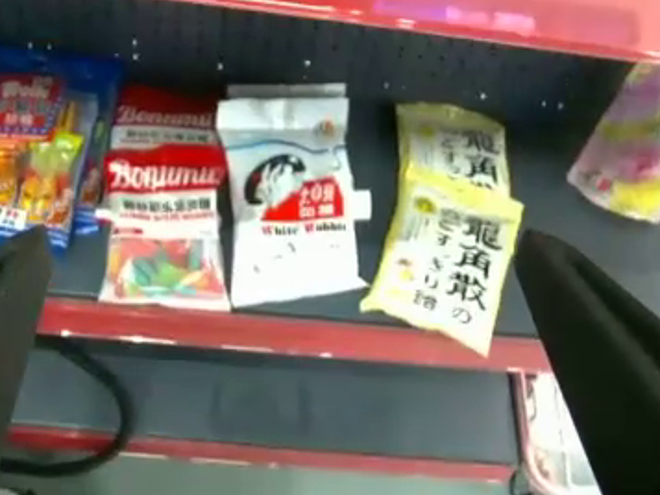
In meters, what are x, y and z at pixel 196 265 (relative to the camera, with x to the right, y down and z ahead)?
(-0.131, 0.018, 0.583)

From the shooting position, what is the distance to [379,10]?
258 mm

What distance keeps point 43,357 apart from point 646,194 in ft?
2.77

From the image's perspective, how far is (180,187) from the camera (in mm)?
592

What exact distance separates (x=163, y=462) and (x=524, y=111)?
0.74m

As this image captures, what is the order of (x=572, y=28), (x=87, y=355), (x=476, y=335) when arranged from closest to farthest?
(x=572, y=28) → (x=476, y=335) → (x=87, y=355)

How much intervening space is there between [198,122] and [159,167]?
8.8cm

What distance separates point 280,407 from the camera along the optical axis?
0.97 meters

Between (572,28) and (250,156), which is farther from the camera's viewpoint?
(250,156)

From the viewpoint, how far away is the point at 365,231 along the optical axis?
26.13 inches

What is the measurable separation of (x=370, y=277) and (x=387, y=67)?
0.25 metres

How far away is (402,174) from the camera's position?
2.331 ft

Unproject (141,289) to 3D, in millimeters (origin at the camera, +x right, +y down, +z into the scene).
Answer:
(-182, 41, 566)

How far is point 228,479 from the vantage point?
975 mm

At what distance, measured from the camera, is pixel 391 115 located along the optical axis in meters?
0.76

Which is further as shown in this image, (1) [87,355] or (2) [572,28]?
(1) [87,355]

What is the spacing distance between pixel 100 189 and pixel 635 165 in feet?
1.90

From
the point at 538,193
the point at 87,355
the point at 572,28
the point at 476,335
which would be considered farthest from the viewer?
the point at 87,355

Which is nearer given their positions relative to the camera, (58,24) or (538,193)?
(58,24)

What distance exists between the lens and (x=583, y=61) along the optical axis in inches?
28.52

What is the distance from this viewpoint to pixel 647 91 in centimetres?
68.8

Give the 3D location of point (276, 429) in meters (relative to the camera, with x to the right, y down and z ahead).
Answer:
(-0.087, 0.289, 0.951)

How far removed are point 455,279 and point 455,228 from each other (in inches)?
2.49
